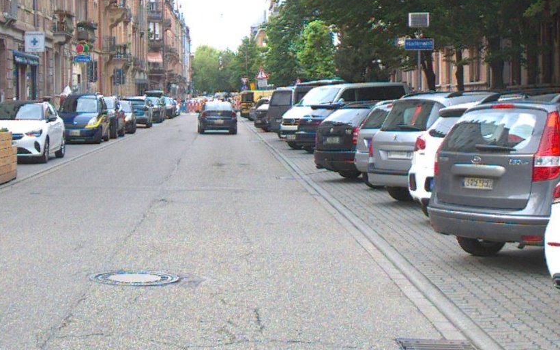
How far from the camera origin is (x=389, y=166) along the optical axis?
1617 cm

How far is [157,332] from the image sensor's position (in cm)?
738

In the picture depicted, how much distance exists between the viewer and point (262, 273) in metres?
10.00

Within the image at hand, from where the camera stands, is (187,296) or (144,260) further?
(144,260)

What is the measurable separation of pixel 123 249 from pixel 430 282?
3337 mm

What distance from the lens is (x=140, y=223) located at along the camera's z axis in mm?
13836

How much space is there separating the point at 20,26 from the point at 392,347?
124ft

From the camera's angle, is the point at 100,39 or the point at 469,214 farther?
the point at 100,39

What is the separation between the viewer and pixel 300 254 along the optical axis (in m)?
11.2

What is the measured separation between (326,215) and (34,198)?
489cm

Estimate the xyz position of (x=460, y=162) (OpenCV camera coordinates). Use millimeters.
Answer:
(1668, -121, 10428)

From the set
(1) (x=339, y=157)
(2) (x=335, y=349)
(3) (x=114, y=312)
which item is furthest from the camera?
(1) (x=339, y=157)

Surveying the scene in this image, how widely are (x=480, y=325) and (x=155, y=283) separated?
2.77m

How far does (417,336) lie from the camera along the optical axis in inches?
305

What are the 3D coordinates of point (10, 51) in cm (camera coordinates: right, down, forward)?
(-1008, -440, 4049)

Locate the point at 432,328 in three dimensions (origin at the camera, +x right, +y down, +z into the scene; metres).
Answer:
(1.06, 1.02, 7.95)

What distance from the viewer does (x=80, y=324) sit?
762cm

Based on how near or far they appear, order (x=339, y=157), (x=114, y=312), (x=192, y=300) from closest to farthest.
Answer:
(x=114, y=312)
(x=192, y=300)
(x=339, y=157)

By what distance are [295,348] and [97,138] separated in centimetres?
3096

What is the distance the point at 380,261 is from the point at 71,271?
10.2ft

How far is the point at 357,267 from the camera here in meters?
10.6

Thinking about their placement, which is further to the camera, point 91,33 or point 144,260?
point 91,33

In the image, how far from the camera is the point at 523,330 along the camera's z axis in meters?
7.82
